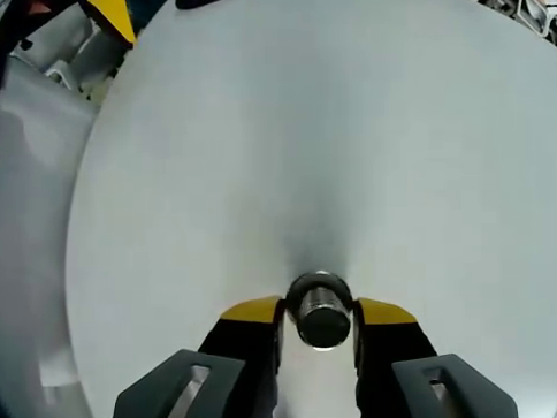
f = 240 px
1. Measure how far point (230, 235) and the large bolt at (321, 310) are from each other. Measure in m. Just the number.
0.091
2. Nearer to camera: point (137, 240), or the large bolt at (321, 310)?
large bolt at (321, 310)
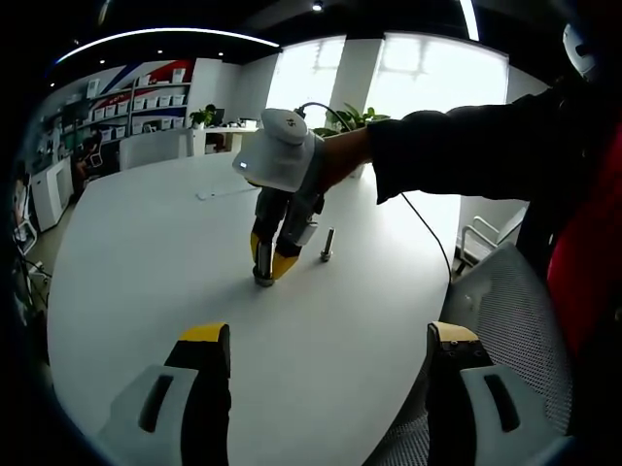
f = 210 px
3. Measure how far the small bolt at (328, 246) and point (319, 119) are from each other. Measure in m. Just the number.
3.289
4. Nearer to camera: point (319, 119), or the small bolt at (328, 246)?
small bolt at (328, 246)
